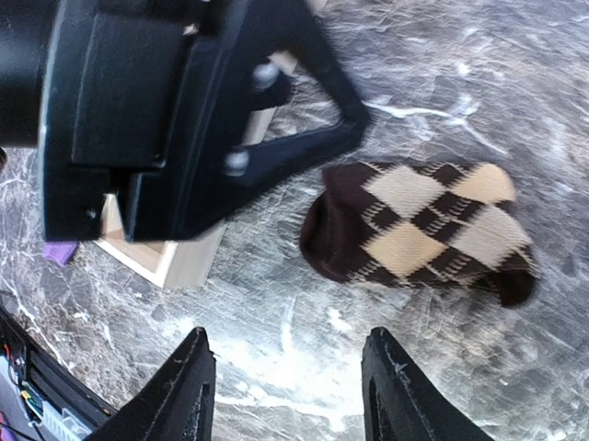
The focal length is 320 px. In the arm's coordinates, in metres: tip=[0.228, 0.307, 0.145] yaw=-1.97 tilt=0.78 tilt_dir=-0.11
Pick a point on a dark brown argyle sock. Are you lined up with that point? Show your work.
Dark brown argyle sock: pixel (389, 224)
Spot straight below the gripper: (344, 290)
Gap right in the picture ≈ 0.031 m
Gap up in the picture ≈ 0.041 m
Picture right, in the arm's axes = (cos(yaw), sin(yaw)) = (cos(-1.97), sin(-1.97)) = (-0.389, -0.921)
Picture up, in the arm's axes = (-sin(yaw), cos(yaw)) = (0.921, -0.389)
Move = gap right × picture right + gap up × picture up = 0.031 × (-0.389, -0.921) + 0.041 × (0.921, -0.389) = (0.026, -0.044) m
Goal = tip + move = (0.228, 0.307) + (0.026, -0.044) = (0.254, 0.263) m
Length of the move = √(0.026² + (-0.044)²) = 0.051 m
Lined up (within 0.02 m)? 0.051 ≥ 0.02, so no
